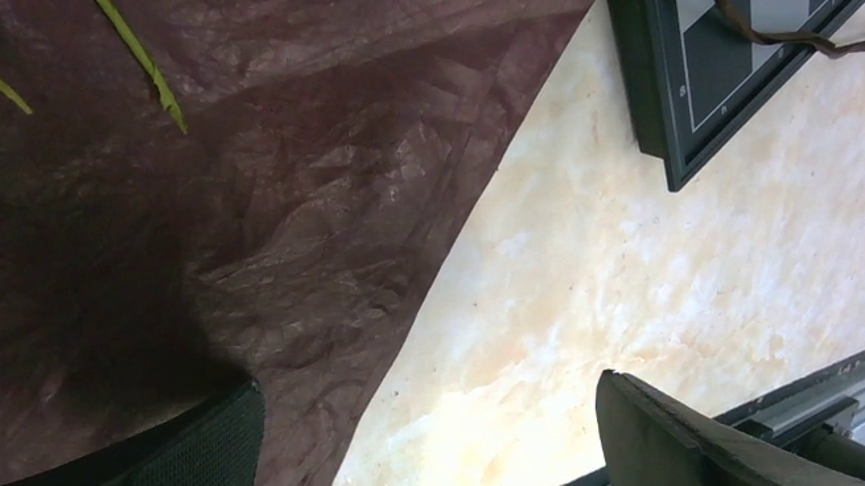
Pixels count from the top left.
(1) how far do the fingers have to go forward to get to the chessboard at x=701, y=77
Give it in cm. Digits only.
Solution: 10.0
(2) Relative to my gripper, is the chessboard on the left or the right?
Solution: right
(3) Give the along-axis distance from the fingertip plane to the brown ribbon. Give it in cm. Digits only.
Solution: 14.9
(4) how much to nudge the hand left or right for the brown ribbon
Give it in cm.
Solution: right: 16.2
